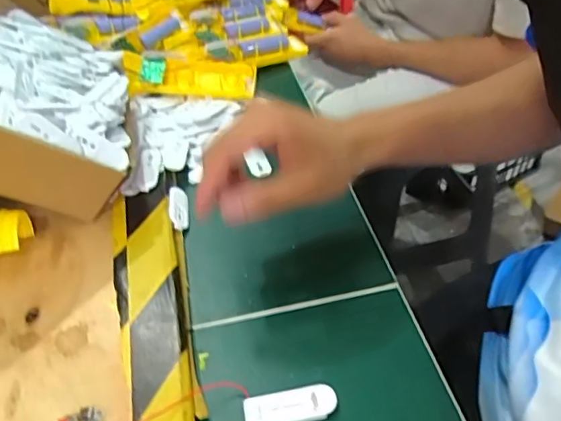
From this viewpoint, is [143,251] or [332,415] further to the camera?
[143,251]

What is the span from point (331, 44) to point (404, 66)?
13.4 cm

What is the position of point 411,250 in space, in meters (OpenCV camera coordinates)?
(0.293, 0.090, 1.159)

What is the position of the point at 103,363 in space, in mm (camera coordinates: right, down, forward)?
(-115, 100, 346)

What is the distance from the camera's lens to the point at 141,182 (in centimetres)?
47.1

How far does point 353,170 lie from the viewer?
0.38 meters

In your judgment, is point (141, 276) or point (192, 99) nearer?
point (141, 276)

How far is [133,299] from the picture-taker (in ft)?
1.25

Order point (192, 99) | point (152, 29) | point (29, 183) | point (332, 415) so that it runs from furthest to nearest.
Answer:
point (152, 29) > point (192, 99) > point (29, 183) > point (332, 415)

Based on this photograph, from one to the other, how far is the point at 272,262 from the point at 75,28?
45.5cm

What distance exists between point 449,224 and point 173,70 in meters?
1.11

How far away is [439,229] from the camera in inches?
58.36

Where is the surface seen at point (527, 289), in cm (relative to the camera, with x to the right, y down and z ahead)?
(21.4, 6.8, 44.5)

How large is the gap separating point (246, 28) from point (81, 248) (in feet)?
1.29

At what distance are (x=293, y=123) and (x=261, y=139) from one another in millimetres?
27

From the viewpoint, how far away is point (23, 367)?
34.7 centimetres

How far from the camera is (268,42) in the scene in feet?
2.16

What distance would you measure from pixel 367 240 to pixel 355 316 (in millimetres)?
71

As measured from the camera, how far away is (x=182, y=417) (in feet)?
1.04

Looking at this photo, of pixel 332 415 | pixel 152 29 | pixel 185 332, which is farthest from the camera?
pixel 152 29

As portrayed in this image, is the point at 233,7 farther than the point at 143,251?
Yes

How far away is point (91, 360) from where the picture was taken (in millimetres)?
349

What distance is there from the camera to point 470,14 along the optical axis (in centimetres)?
84.2
